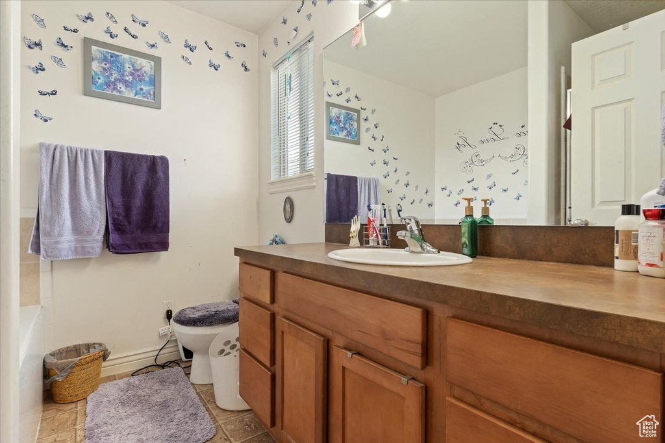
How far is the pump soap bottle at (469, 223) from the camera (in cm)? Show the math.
Opposite edges: (468, 197), (468, 256)
Real size: about 20.8 cm
Apparent size = 256 - 197 = 59 px
Focal length: about 340 px
Depth = focal length * real size / apparent size = 340 * 20.8 / 59 = 119.9 cm
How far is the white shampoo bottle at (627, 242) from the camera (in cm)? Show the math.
Opposite edges: (628, 204), (625, 271)
Real size: about 17.0 cm
Apparent size = sqrt((628 - 625)^2 + (271 - 204)^2) = 67 px
Depth = focal length * real size / apparent size = 340 * 17.0 / 67 = 86.3 cm
